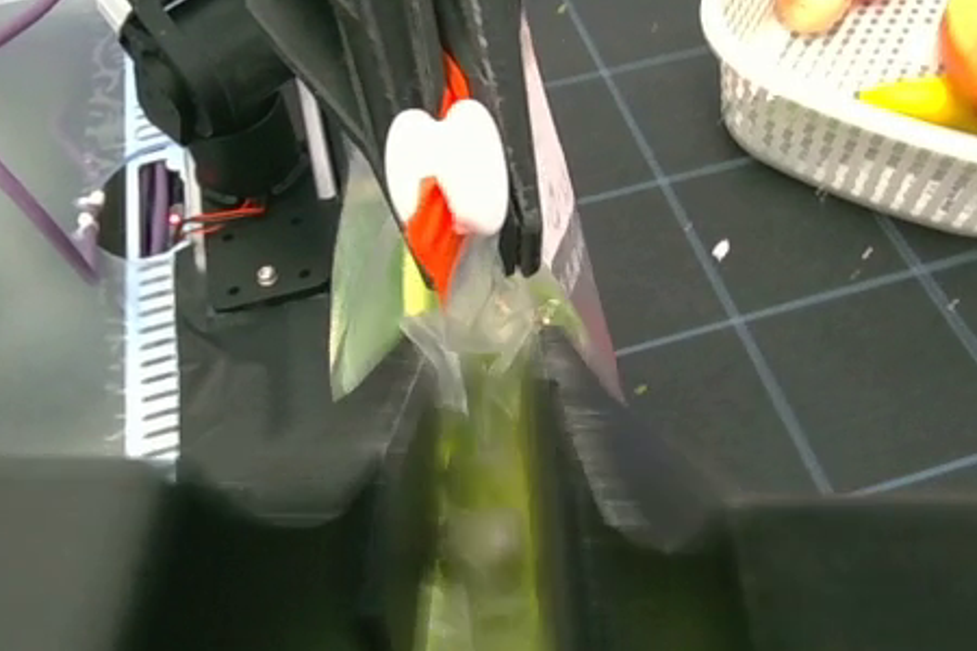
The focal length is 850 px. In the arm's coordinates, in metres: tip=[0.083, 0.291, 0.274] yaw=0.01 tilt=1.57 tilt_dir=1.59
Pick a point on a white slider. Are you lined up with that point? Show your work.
White slider: at (459, 150)
Where the gripper would land if lowered vertically: (482, 348)
Gap right in the image: about 0.002 m
Gap up in the image: about -0.008 m (measured in the arm's xy plane; from this camera angle, the point appears above the landing spot)
Image right, in the arm's axes = (cos(yaw), sin(yaw)) = (cos(0.01), sin(0.01)) = (1.000, 0.010)
Image up, in the arm's axes = (-sin(yaw), cos(yaw)) = (-0.010, 1.000)
Move = gap right * image right + gap up * image up = 0.002 * (1.000, 0.010) + (-0.008) * (-0.010, 1.000) = (0.002, -0.008) m
Target = tip + move = (0.083, 0.291) + (0.002, -0.008) = (0.085, 0.283) m
Distance to move = sqrt(0.002^2 + (-0.008)^2) = 0.008 m
Lined up (within 0.02 m)? 0.008 < 0.02, so yes
